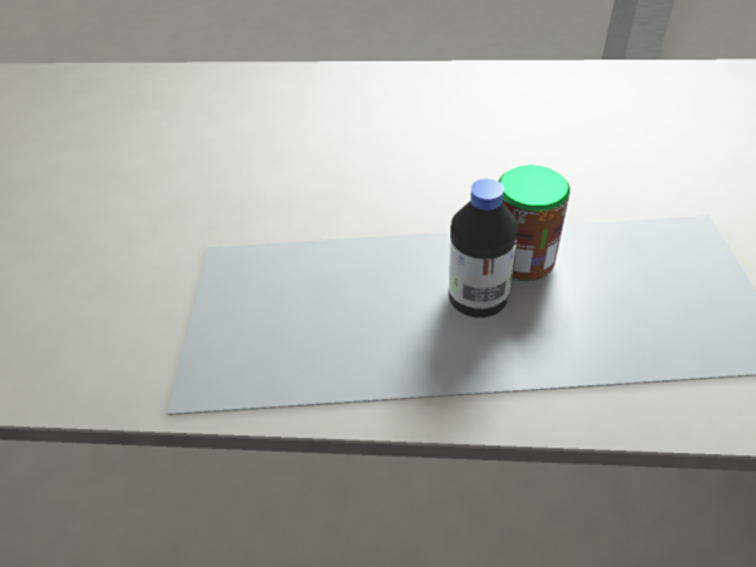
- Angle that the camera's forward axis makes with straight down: 43 degrees
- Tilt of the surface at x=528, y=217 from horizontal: 90 degrees
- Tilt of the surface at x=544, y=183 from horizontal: 0 degrees
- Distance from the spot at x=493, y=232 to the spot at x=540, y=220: 7 cm
